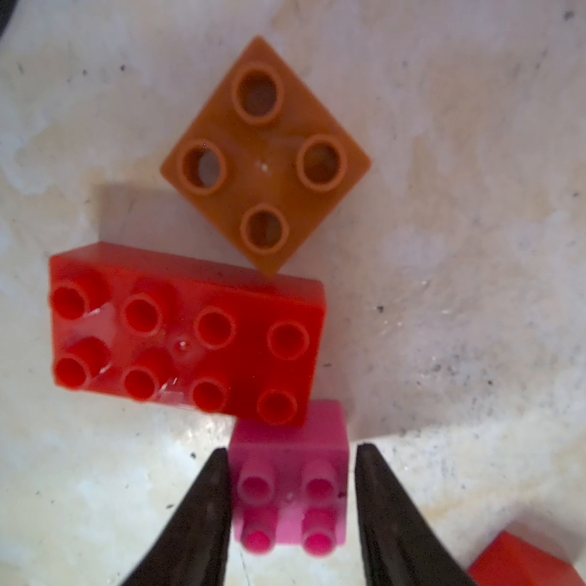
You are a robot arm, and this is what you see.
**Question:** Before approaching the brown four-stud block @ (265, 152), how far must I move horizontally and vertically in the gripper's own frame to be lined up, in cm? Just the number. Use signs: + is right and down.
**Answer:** (-1, -8)

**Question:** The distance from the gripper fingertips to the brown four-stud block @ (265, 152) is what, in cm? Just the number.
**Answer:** 8

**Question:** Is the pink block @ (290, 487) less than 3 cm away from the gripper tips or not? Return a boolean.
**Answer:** true

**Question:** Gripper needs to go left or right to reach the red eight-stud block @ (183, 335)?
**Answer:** left

